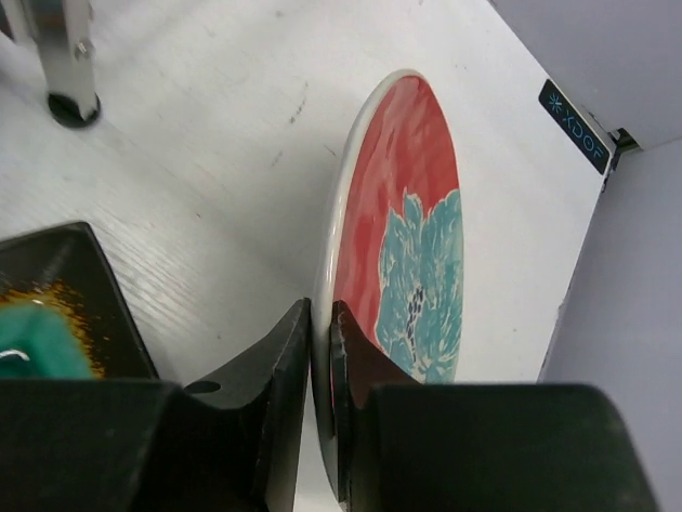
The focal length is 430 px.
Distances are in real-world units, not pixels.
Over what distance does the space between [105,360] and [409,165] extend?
0.564 ft

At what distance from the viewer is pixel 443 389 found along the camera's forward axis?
3.4 centimetres

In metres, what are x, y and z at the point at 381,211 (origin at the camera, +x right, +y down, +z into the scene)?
(0.019, -0.021, 0.199)

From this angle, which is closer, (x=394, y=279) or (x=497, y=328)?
(x=394, y=279)

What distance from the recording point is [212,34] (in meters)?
0.26

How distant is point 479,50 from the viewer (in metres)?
0.38

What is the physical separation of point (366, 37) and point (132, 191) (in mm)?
205

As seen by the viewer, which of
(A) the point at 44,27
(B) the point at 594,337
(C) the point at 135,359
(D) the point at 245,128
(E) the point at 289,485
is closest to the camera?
(E) the point at 289,485

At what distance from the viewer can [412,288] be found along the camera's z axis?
23.4cm

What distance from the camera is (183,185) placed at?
0.24 metres

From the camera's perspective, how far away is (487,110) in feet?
1.21

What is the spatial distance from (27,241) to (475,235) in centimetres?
29.0

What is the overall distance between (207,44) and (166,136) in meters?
0.07

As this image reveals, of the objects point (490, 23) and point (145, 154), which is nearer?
point (145, 154)

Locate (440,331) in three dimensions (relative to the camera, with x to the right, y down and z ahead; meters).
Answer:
(0.061, 0.047, 0.262)

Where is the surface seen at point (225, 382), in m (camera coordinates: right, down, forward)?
(-0.021, 0.023, 0.077)

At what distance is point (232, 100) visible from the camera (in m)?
0.26

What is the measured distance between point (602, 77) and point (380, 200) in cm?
38.1

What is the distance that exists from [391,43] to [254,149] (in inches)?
5.90

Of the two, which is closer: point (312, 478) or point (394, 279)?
point (394, 279)

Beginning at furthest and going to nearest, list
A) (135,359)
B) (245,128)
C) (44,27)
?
(245,128)
(135,359)
(44,27)

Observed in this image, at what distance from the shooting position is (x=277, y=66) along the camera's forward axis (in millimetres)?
279

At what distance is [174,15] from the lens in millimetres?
252
